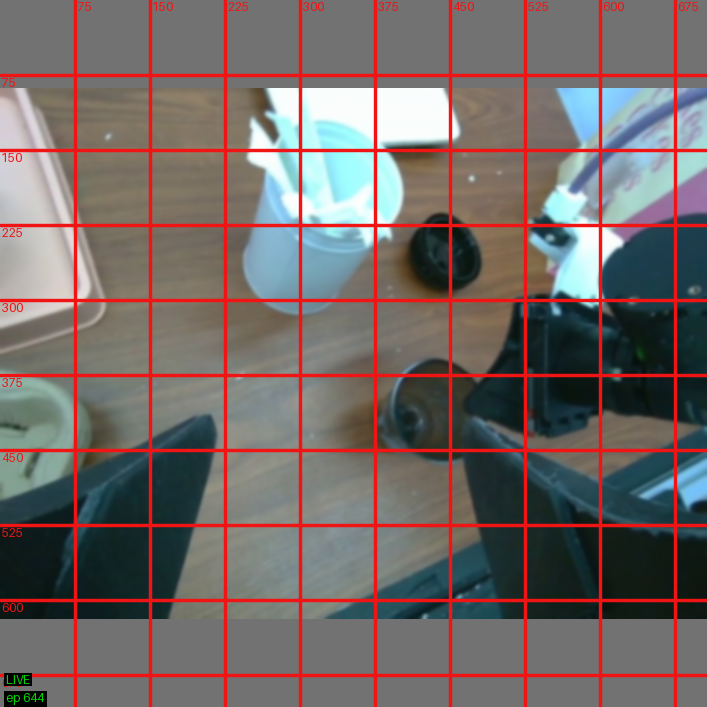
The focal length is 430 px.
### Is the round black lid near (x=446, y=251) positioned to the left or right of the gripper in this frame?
Right.

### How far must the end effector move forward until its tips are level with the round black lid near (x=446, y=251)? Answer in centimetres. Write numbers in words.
Thirty-seven centimetres.

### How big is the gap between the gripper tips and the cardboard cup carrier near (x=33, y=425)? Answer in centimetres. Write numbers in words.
Twenty-eight centimetres.

